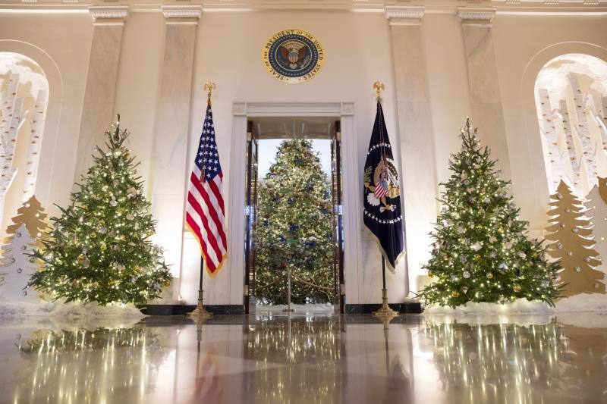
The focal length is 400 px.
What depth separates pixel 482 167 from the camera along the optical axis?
6.24 metres

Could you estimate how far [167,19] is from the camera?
842cm

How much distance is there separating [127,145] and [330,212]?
7.08m

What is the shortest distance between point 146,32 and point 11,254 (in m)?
5.04

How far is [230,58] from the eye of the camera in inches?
324

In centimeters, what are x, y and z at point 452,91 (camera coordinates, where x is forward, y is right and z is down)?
(823, 308, -229)

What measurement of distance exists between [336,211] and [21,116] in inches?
281

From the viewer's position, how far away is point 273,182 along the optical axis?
45.0 ft

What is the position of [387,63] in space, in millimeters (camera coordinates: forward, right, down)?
(8312, 1749, -2897)

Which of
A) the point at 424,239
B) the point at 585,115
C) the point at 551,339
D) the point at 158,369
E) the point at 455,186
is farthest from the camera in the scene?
the point at 585,115

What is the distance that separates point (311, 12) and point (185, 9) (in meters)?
2.65

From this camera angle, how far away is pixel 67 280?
219 inches

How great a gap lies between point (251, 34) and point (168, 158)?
3174mm

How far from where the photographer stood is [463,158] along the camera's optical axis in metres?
6.39

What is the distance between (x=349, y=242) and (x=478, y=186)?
7.97ft

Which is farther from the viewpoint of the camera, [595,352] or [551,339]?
[551,339]

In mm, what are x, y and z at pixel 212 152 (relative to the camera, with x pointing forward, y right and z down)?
(7086, -1626, -877)

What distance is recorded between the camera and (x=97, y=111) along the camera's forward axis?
7883mm

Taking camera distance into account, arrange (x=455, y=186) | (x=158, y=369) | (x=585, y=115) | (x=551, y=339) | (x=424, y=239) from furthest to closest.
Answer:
(x=585, y=115), (x=424, y=239), (x=455, y=186), (x=551, y=339), (x=158, y=369)

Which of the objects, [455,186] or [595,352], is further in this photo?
[455,186]

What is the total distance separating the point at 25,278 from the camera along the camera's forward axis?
20.7 ft

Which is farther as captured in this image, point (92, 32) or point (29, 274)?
point (92, 32)

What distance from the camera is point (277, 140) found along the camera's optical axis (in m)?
14.5
